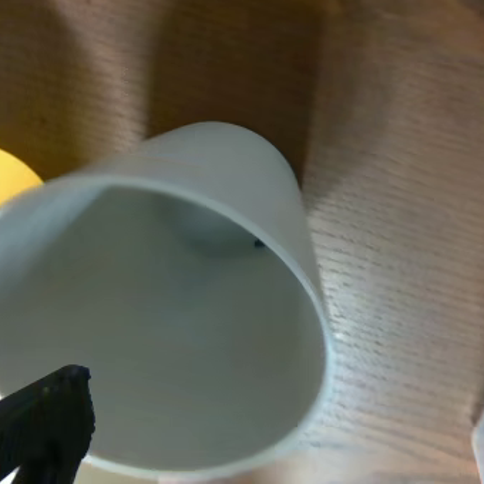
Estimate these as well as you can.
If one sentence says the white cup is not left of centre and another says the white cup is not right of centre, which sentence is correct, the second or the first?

the second

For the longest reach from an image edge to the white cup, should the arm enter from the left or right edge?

right

